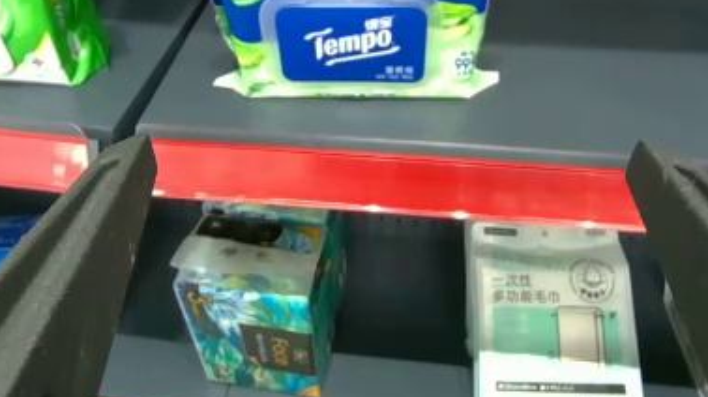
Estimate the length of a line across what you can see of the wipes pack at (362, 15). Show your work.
Physical span ≈ 17.2 cm
Edges: (216, 17), (486, 15)
Span in pixels = sqrt((486 - 216)^2 + (17 - 15)^2) = 270 px
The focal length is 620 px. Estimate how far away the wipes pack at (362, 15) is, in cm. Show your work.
Distance = focal length * physical span / span in pixels = 620 * 17.2 / 270 = 39.5 cm
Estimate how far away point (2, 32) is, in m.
0.402
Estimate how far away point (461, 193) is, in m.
0.389
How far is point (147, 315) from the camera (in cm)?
76.4
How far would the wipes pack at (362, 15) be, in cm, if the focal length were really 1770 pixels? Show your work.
Distance = focal length * physical span / span in pixels = 1770 * 17.2 / 270 = 112.8 cm
